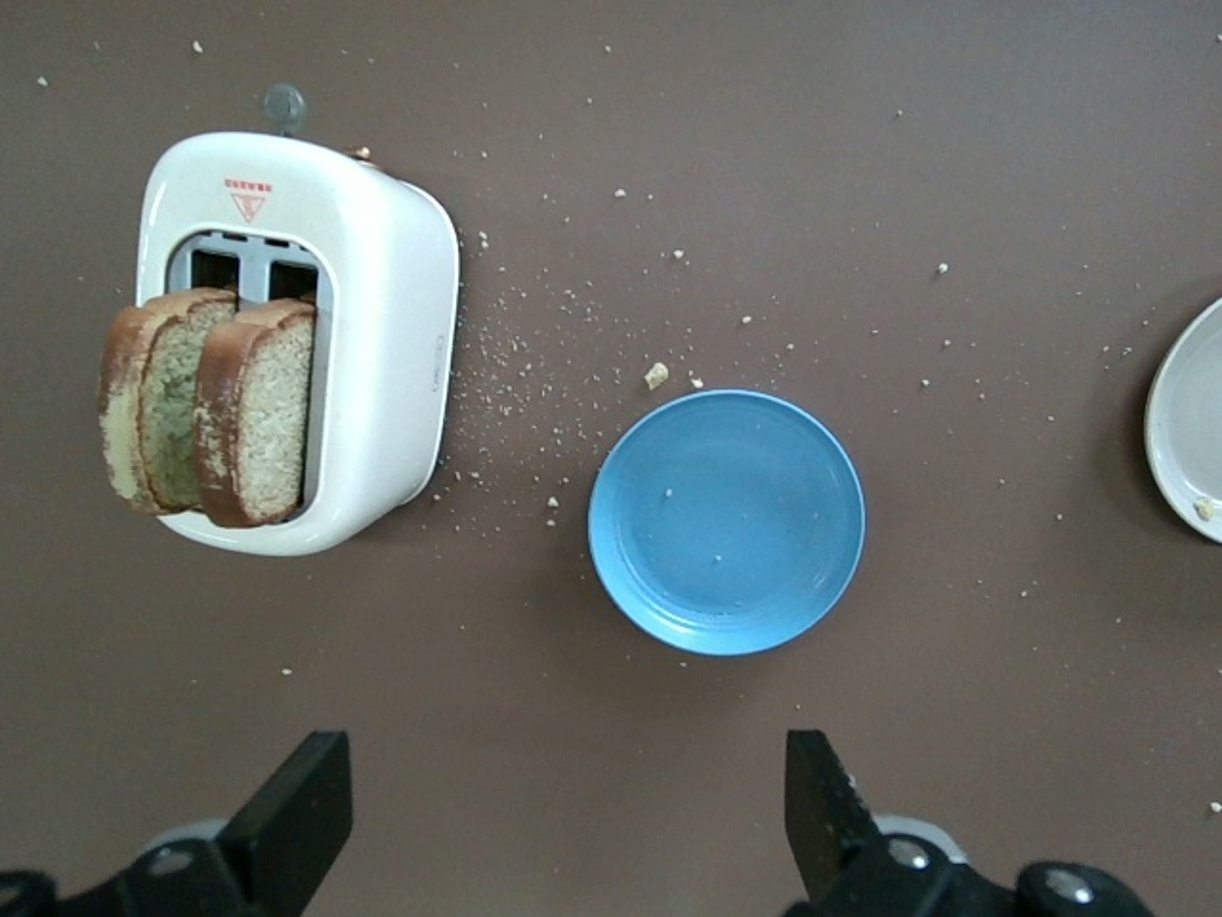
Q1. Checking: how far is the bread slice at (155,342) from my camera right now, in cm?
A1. Approximately 32.5 centimetres

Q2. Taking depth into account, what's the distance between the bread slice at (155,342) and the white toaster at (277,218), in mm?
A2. Approximately 88 millimetres

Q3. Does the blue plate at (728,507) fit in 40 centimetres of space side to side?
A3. Yep

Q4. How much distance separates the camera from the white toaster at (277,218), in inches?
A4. Approximately 14.5 inches

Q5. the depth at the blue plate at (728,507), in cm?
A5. Approximately 54.8 centimetres

